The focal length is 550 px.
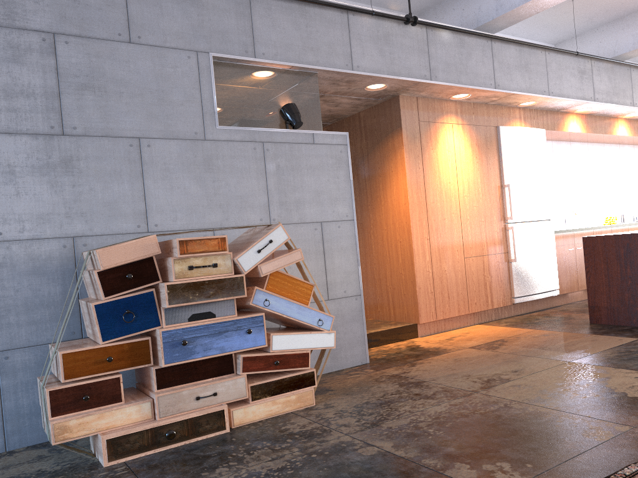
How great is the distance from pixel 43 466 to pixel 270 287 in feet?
5.57

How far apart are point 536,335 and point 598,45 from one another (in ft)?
16.3

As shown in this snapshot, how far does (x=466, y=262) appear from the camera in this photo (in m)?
6.60

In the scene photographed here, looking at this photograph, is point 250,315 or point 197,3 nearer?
point 250,315

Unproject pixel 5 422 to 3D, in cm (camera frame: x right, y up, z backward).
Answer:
(-213, -109, -349)

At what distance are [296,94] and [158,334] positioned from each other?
2.57 m

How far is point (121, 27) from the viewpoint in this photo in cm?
400

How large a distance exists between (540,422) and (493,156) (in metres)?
4.46

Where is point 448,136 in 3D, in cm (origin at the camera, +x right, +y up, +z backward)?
(126, 135, -652)

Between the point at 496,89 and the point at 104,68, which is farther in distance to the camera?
the point at 496,89

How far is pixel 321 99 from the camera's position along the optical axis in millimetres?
6000

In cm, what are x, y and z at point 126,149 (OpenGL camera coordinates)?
(-156, 74, -398)

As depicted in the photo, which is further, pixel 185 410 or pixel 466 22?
pixel 466 22

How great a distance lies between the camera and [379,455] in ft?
9.40

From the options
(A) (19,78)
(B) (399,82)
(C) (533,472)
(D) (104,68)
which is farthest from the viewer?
(B) (399,82)

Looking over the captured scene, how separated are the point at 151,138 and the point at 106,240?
83 cm

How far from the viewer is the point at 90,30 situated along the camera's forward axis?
3.88m

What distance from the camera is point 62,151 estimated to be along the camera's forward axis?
375cm

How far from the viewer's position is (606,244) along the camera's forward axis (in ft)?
19.2

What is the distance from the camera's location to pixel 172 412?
3327mm

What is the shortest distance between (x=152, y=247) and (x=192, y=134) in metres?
1.26

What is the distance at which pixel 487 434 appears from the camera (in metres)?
3.02

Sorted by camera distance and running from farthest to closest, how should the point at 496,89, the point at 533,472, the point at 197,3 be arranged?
the point at 496,89 > the point at 197,3 > the point at 533,472
